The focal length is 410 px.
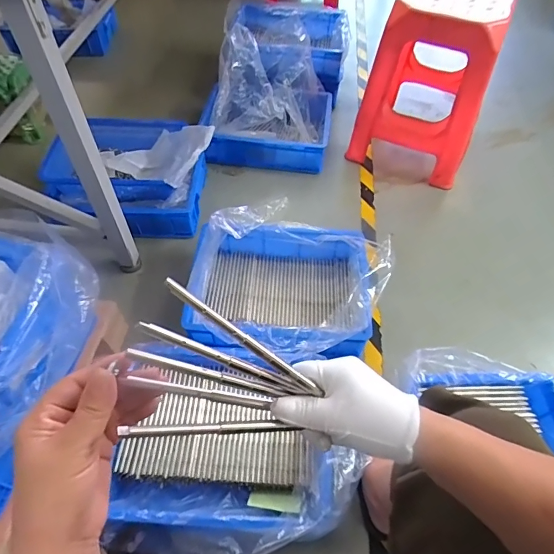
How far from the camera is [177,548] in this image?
655 mm

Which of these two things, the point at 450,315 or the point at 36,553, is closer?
the point at 36,553

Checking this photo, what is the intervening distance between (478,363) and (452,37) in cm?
88.0

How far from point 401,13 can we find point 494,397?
1.00 meters

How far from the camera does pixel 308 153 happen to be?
131.8cm

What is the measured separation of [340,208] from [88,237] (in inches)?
29.38

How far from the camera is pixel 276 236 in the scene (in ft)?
3.50

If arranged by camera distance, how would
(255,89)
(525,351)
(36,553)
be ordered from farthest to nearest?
1. (255,89)
2. (525,351)
3. (36,553)

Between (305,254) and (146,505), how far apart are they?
666mm

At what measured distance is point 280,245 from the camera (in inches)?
42.61

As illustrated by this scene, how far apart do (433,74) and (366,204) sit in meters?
0.77

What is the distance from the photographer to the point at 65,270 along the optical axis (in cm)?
63.8

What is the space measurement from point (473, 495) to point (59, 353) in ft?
1.88

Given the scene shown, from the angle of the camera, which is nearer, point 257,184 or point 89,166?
point 89,166

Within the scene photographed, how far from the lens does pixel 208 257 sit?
968 millimetres

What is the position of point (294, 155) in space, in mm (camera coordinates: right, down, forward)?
(56, -389, 1322)

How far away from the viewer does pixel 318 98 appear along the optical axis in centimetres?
145.4

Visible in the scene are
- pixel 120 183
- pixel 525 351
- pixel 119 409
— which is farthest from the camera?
pixel 120 183

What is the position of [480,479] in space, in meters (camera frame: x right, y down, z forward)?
(0.152, 0.151, 0.310)

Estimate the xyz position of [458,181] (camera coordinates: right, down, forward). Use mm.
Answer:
(932, -494, 2131)

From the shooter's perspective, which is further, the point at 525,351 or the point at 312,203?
the point at 312,203

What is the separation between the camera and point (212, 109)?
4.461ft

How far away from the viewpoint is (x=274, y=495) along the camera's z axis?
746 mm
